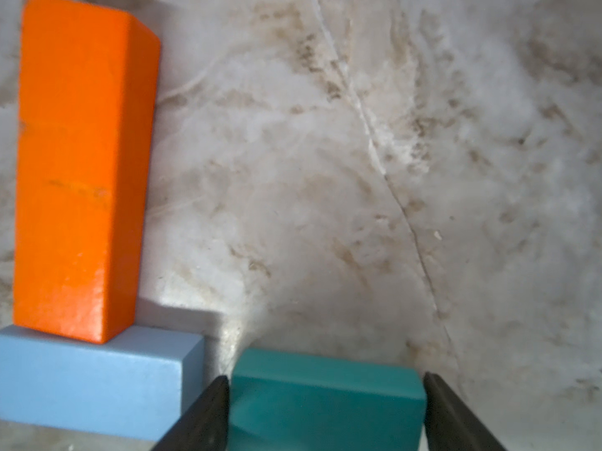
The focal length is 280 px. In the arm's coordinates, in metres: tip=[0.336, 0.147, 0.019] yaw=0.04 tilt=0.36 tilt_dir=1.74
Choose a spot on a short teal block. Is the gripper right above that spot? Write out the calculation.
Short teal block: pixel (324, 410)
Going straight down, the gripper lands at: (330, 390)
Gap right in the image ≈ -0.001 m
Gap up in the image ≈ 0.002 m
Image right, in the arm's axes = (cos(yaw), sin(yaw)) = (cos(0.04), sin(0.04)) = (0.999, 0.040)
Image up, in the arm's axes = (-sin(yaw), cos(yaw)) = (-0.040, 0.999)
Move = gap right · image right + gap up · image up = -0.001 · (0.999, 0.040) + 0.002 · (-0.040, 0.999) = (-0.001, 0.002) m
New position = tip + move = (0.336, 0.147) + (-0.001, 0.002) = (0.335, 0.149) m
Length of the move = √((-0.001)² + 0.002²) = 0.002 m
Lined up (within 0.02 m)? 0.002 < 0.02, so yes
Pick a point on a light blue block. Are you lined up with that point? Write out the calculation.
Light blue block: pixel (91, 384)
Going straight down, the gripper lands at: (330, 390)
Gap right in the image ≈ -0.073 m
Gap up in the image ≈ 0.008 m
Image right, in the arm's axes = (cos(yaw), sin(yaw)) = (cos(0.04), sin(0.04)) = (0.999, 0.040)
Image up, in the arm's axes = (-sin(yaw), cos(yaw)) = (-0.040, 0.999)
Move = gap right · image right + gap up · image up = -0.073 · (0.999, 0.040) + 0.008 · (-0.040, 0.999) = (-0.073, 0.005) m
New position = tip + move = (0.336, 0.147) + (-0.073, 0.005) = (0.263, 0.152) m
Length of the move = √((-0.073)² + 0.005²) = 0.073 m
Lined up (within 0.02 m)? 0.073 ≥ 0.02, so no
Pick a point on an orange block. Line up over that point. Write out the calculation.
Orange block: pixel (82, 169)
Going straight down, the gripper lands at: (330, 390)
Gap right in the image ≈ -0.069 m
Gap up in the image ≈ 0.068 m
Image right, in the arm's axes = (cos(yaw), sin(yaw)) = (cos(0.04), sin(0.04)) = (0.999, 0.040)
Image up, in the arm's axes = (-sin(yaw), cos(yaw)) = (-0.040, 0.999)
Move = gap right · image right + gap up · image up = -0.069 · (0.999, 0.040) + 0.068 · (-0.040, 0.999) = (-0.072, 0.065) m
New position = tip + move = (0.336, 0.147) + (-0.072, 0.065) = (0.264, 0.212) m
Length of the move = √((-0.072)² + 0.065²) = 0.097 m
Lined up before the move (within 0.02 m)? 0.097 ≥ 0.02, so no
